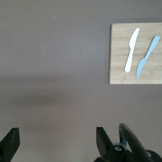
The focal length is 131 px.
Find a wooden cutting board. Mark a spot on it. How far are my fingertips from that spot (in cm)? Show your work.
Where the fingertips would meet: at (57, 128), depth ≈ 16.4 cm
Wooden cutting board: at (141, 54), depth ≈ 51.6 cm
Ahead = object depth − fingertip depth = 51.6 − 16.4 = 35.2 cm
Right of the fingertips ≈ 31.1 cm
Down from the fingertips ≈ -16.9 cm
Straight-line distance = √(ahead² + right² + down²) = √(35.2² + 31.1² + (-16.9)²) = 49.9 cm
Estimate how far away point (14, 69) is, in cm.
55.4
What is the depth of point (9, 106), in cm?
58.0
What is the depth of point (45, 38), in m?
0.530
